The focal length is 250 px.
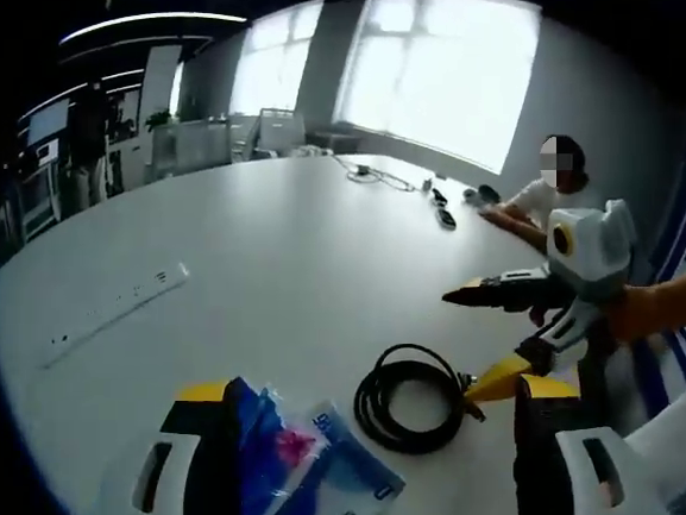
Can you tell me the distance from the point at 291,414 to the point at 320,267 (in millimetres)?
237

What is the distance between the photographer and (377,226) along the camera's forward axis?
1.835ft

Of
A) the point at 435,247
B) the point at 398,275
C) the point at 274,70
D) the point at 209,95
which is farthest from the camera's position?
the point at 209,95

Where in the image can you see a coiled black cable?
[411, 399]

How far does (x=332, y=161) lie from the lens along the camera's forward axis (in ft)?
3.73

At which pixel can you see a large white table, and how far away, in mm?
(287, 256), 401 mm

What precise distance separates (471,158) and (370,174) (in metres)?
1.31

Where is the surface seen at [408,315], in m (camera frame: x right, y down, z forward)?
(0.087, 0.078, 0.324)

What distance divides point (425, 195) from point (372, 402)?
83.6 cm

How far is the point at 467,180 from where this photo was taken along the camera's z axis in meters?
1.83

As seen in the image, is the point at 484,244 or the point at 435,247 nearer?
the point at 435,247

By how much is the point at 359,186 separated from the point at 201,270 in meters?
0.62

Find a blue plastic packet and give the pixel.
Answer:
[310,476]

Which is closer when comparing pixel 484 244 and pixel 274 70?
pixel 484 244

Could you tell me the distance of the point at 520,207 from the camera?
840 millimetres

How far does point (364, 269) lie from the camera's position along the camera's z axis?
404mm

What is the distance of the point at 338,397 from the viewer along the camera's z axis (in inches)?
8.29

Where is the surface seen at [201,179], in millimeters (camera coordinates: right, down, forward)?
(-458, -256, 693)

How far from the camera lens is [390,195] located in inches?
31.43

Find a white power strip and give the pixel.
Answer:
(114, 309)

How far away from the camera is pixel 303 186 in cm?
73.1
